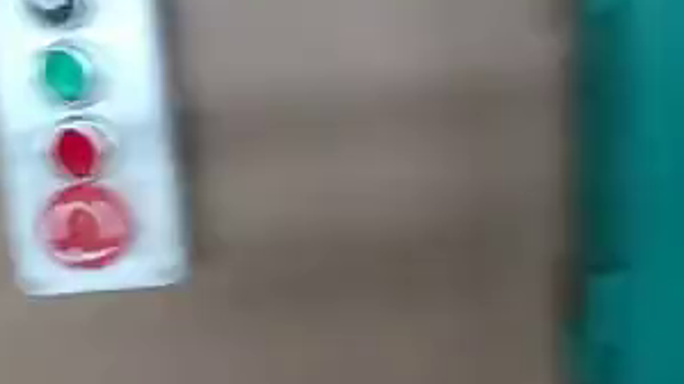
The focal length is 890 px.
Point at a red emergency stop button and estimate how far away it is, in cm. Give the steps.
Position in the image: (85, 225)
Edge pixels: (40, 226), (131, 226)
Apparent size = 131 - 40 = 91 px
Physical size ~ 3.8 cm
Depth = focal length * physical size / apparent size = 890 * 3.8 / 91 = 37.2 cm
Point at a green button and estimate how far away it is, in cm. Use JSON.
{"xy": [65, 65], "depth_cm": 37.0}
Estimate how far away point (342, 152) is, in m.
0.461
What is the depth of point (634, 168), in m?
0.397
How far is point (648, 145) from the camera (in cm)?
39.2
